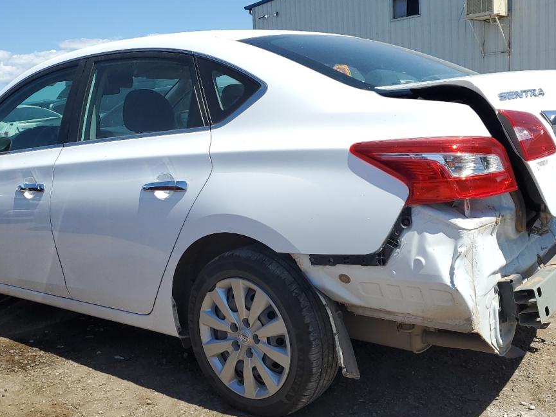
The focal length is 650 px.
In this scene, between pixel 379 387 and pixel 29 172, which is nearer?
pixel 379 387

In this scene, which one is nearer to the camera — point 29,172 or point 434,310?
point 434,310

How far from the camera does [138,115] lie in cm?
323

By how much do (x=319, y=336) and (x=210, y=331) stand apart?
59cm

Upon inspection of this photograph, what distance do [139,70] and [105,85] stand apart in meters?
0.25

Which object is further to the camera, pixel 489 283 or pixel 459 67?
pixel 459 67

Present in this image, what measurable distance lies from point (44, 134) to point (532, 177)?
8.62 feet

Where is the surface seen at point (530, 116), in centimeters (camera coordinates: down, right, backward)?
(-36, 100, -261)

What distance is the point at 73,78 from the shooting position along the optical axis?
3.62m

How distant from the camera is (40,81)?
390 centimetres

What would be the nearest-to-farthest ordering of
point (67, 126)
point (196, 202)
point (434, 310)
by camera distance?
point (434, 310) → point (196, 202) → point (67, 126)

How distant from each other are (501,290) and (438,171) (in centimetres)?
53

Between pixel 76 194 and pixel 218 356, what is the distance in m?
1.13

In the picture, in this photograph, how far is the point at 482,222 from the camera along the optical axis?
237cm

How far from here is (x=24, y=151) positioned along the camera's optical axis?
3.80 m

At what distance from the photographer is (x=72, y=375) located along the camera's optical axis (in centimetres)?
349

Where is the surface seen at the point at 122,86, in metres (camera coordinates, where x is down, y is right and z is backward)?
(-0.63, -0.80, -3.39)

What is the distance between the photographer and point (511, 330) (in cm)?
250

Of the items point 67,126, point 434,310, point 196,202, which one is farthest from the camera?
point 67,126

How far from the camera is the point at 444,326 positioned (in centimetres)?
237

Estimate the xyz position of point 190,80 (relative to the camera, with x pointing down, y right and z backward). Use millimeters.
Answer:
(-596, -410, -3073)

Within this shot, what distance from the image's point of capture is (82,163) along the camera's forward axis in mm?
3353

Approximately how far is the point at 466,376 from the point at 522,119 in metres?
1.31
